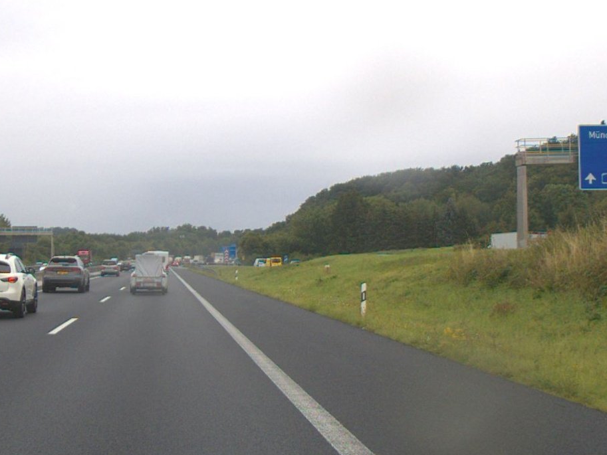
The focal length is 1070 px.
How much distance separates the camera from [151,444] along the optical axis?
8.96 m

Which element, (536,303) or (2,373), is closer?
(2,373)

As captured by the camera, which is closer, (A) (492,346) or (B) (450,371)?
(B) (450,371)

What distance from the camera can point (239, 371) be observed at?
1490 cm

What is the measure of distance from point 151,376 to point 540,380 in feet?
17.3

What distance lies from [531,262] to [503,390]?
55.6 feet

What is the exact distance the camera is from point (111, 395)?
12.0 m

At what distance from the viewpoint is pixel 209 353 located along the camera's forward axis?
18.0 m

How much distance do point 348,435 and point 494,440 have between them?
1.26 metres

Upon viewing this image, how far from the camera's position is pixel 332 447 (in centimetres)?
905

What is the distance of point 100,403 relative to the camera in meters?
11.3

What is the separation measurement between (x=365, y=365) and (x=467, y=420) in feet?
18.8

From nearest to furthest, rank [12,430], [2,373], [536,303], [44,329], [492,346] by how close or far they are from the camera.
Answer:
[12,430], [2,373], [492,346], [44,329], [536,303]

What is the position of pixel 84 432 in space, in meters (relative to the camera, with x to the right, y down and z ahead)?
(-1.97, 1.77, 9.53)

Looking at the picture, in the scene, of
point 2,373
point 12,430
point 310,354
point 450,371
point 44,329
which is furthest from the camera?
point 44,329

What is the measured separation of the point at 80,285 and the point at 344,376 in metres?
37.4

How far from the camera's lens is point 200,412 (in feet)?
35.6

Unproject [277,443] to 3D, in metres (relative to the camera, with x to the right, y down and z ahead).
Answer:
(-0.22, 1.74, 9.05)

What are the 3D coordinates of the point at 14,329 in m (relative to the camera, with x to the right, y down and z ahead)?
(-6.32, 2.15, 23.03)

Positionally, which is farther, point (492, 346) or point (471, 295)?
point (471, 295)

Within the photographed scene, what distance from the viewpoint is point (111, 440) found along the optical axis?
9.04m

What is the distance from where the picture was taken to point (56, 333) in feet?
72.9

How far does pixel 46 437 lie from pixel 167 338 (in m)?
12.0
